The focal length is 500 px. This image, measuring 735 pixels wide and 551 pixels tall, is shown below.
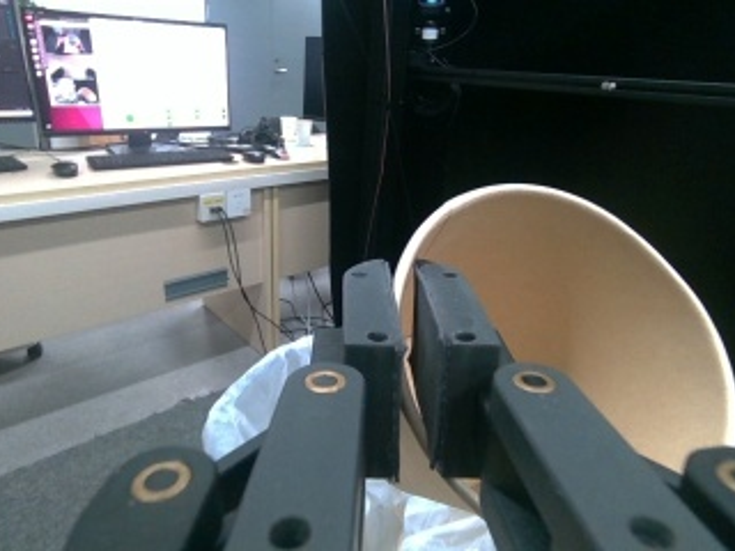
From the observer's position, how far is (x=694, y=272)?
1012 millimetres

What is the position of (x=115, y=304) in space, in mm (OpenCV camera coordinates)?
(-739, 84, 1433)

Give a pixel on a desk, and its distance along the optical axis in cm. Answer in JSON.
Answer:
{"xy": [35, 196], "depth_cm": 119.2}

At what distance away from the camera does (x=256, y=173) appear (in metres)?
1.571

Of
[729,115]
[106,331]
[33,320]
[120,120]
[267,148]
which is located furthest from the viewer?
[106,331]

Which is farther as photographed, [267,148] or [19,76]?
[267,148]

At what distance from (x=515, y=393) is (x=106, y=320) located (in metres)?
1.580

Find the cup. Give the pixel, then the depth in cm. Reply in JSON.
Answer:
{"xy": [573, 334], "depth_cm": 18.4}

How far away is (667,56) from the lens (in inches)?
37.87

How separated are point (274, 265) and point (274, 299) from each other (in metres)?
0.136

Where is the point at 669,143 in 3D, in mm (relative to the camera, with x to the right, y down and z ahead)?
(592, -259, 993)

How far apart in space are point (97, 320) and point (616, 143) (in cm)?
141.6

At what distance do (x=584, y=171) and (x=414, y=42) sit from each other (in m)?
0.578

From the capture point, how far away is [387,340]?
0.079 meters

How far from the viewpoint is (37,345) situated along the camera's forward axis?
1804mm

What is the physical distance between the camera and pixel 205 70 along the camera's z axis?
1.710 metres

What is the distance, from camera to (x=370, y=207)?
1.512 meters

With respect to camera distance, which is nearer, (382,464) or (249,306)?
(382,464)

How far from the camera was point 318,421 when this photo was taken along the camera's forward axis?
0.063 metres
